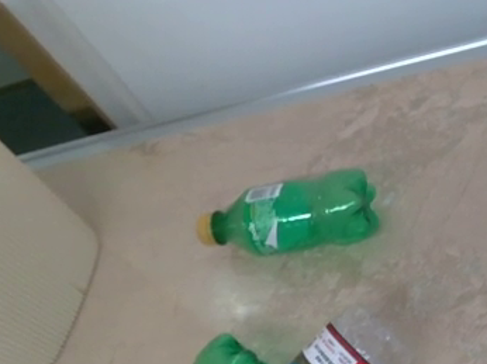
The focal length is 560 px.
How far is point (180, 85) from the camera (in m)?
0.74
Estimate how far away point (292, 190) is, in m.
0.45
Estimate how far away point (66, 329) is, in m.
0.55
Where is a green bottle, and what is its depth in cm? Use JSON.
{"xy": [289, 215], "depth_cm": 44.8}
